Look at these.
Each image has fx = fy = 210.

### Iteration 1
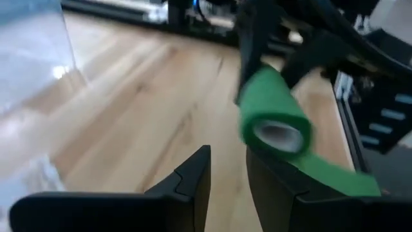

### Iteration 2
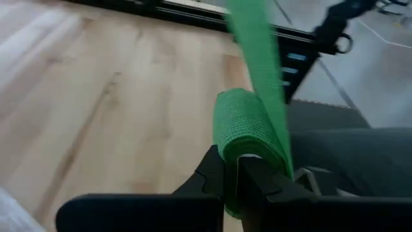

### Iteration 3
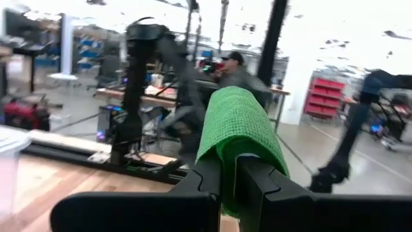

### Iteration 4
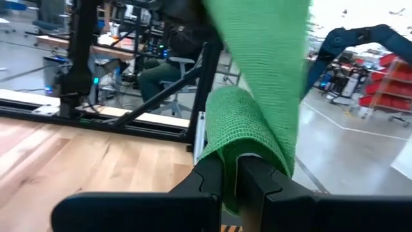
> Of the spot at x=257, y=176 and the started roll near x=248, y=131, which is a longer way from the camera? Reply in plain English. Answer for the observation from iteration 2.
Probably the started roll near x=248, y=131.
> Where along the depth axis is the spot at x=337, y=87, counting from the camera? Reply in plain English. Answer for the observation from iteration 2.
That's 196.1 centimetres.
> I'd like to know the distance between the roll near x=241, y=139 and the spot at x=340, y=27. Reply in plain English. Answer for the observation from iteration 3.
That's roughly 515.6 centimetres.
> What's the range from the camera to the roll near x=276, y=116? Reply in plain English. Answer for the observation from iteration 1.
The depth is 10.7 centimetres.
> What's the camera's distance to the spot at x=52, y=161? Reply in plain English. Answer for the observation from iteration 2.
It's 21.1 centimetres away.
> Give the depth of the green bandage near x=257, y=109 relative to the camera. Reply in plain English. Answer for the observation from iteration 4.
About 11.5 centimetres.
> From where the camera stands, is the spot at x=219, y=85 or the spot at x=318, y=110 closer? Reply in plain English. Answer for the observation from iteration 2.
That's the spot at x=219, y=85.
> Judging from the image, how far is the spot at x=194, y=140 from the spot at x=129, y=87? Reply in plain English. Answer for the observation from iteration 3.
Straight line: 35.1 centimetres.
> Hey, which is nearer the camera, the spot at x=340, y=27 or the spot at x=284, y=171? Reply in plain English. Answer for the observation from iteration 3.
the spot at x=284, y=171
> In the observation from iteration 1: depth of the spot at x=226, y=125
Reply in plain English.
Maybe 30.4 centimetres.
